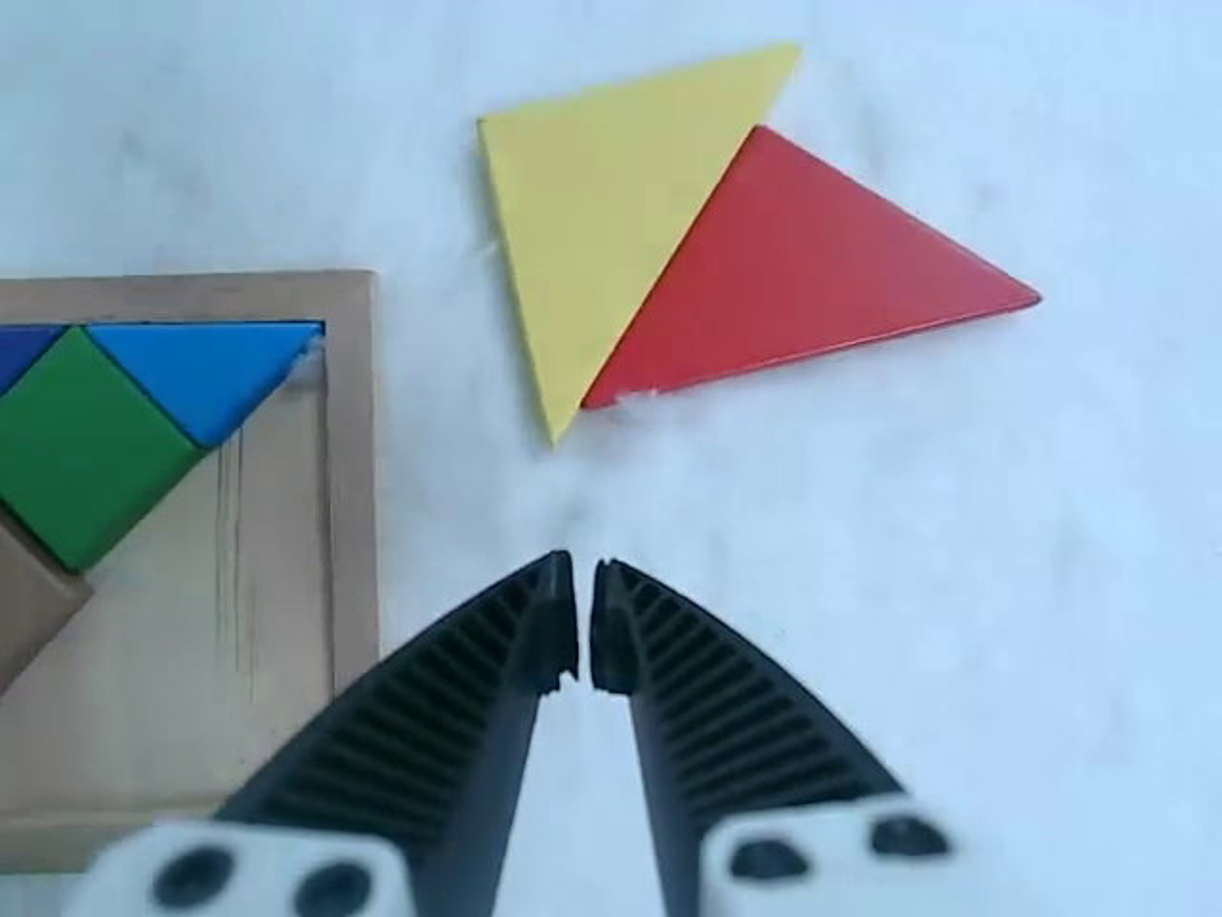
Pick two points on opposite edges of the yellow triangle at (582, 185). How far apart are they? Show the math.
Actual span ≈ 4.9 cm
Edge pixels: (481, 121), (676, 245)
Apparent span = √((676 - 481)² + (245 - 121)²) = 231 px
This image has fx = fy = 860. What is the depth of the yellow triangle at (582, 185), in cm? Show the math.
Depth = focal length × actual span / apparent span = 860 × 4.9 / 231 = 18.2 cm
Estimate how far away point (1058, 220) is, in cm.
18.6
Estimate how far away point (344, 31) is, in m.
0.192
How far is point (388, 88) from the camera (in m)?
0.189
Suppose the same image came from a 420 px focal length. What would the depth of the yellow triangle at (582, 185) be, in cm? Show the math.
Depth = focal length × actual span / apparent span = 420 × 4.9 / 231 = 8.9 cm
